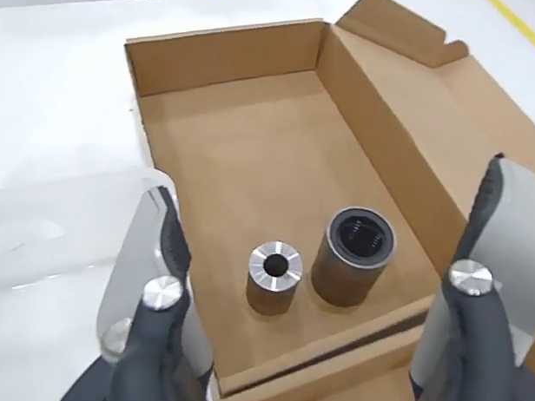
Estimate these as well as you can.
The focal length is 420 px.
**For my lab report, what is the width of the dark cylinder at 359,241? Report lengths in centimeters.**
4.7 centimeters

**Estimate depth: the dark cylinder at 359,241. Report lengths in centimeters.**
32.1 centimeters

